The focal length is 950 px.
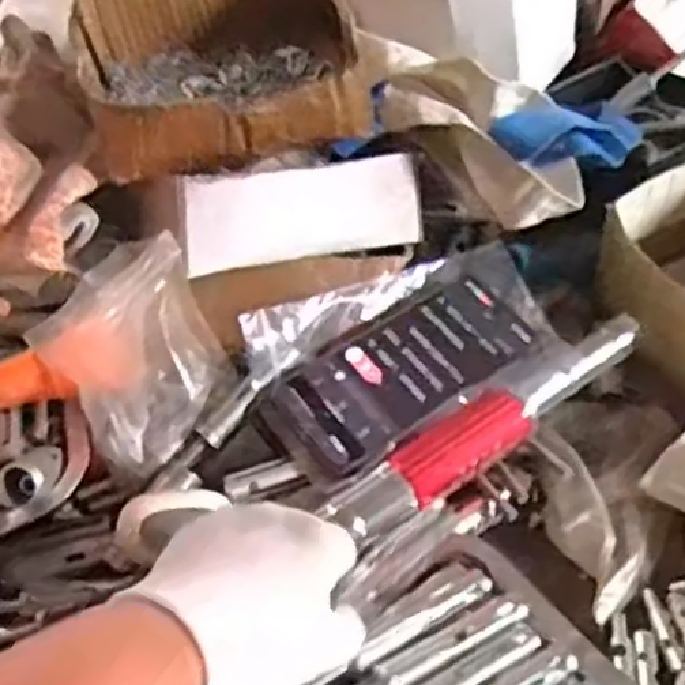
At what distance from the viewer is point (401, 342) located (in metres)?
0.602

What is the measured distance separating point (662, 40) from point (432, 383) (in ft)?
1.393

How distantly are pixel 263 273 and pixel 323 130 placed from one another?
0.102 m

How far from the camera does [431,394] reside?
58.1 centimetres

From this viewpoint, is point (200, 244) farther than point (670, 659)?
Yes

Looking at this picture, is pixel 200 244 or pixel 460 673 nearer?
pixel 460 673

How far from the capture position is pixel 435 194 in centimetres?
71.9

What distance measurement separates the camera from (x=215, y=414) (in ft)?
1.938

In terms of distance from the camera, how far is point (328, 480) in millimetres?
556

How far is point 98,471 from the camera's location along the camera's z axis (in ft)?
1.963

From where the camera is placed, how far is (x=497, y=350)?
1.948 feet

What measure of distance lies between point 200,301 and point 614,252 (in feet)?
0.933

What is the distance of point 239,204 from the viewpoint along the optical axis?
594mm

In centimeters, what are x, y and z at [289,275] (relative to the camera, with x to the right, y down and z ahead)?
(-3.5, -4.4, 63.3)

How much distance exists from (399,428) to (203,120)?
0.217 meters

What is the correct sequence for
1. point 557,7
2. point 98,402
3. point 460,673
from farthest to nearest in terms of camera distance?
point 557,7
point 98,402
point 460,673

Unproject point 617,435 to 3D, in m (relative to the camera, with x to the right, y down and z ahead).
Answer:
(0.177, 0.060, 0.608)

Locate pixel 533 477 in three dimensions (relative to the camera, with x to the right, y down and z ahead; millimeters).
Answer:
(119, 84, 590)

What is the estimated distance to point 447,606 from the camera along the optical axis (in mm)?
505

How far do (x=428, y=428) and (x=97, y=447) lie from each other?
0.675 ft

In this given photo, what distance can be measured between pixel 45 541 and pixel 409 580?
0.735 ft

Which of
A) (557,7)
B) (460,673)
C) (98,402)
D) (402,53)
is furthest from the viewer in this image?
(557,7)

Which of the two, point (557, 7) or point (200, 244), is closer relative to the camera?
point (200, 244)
